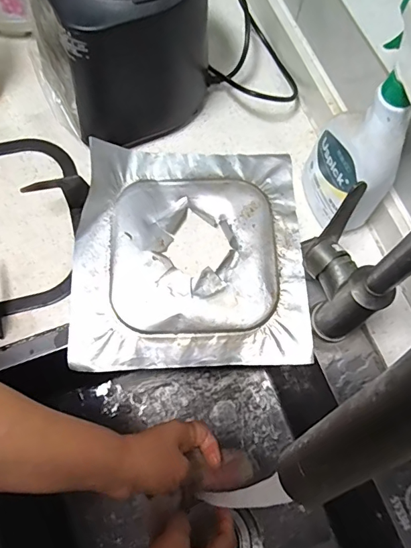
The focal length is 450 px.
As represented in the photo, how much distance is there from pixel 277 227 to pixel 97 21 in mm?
287

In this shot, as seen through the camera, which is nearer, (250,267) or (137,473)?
(137,473)

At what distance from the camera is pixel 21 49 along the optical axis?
614 millimetres

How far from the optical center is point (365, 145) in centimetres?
41.7

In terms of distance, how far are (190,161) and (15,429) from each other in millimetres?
360

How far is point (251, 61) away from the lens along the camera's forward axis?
0.621 metres

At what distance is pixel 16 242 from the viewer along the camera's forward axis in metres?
0.518

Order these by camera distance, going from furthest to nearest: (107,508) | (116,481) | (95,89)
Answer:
(107,508) > (95,89) > (116,481)

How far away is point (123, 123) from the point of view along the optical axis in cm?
54.5

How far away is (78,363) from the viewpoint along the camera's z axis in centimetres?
48.2

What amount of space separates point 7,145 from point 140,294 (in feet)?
0.858

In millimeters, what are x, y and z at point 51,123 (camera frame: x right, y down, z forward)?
(-199, -193, 574)

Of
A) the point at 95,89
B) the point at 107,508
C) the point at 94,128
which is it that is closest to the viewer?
the point at 95,89

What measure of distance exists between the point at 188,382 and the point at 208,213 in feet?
0.901

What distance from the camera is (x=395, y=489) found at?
0.462 m

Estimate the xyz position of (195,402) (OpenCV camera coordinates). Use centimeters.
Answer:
(-1.5, 19.1, 67.5)

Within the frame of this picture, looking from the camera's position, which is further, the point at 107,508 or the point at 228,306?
the point at 107,508

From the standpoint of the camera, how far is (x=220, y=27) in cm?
64.0

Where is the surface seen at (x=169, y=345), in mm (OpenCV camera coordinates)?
(-40, 79, 497)

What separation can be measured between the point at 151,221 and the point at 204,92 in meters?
0.192

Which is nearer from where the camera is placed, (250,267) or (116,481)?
(116,481)

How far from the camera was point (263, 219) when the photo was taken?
537 mm

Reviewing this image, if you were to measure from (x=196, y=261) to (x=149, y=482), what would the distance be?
23.5 cm
